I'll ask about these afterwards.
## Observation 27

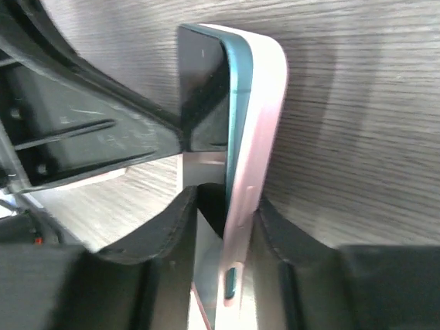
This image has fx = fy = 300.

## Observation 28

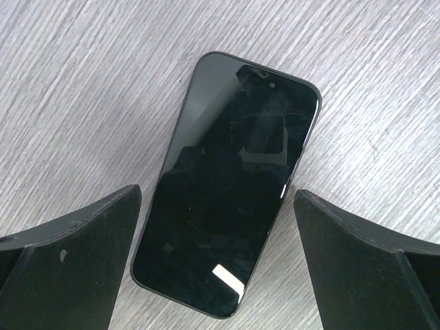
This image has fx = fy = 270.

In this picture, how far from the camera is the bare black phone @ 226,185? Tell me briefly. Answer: 157 mm, roughly.
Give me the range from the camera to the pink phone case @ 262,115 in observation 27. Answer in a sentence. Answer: That's 92 mm.
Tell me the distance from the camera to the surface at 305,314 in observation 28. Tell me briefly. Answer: About 162 mm.
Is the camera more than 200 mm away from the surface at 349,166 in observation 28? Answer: No.
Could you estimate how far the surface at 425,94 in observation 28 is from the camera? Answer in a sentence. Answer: I'd estimate 146 mm.
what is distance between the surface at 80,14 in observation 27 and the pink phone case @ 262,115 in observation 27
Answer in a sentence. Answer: The distance is about 211 mm.
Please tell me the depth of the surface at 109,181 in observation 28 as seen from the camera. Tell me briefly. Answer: About 168 mm.
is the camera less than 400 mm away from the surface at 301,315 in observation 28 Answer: Yes.
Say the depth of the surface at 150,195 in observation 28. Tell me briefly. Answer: Around 166 mm.
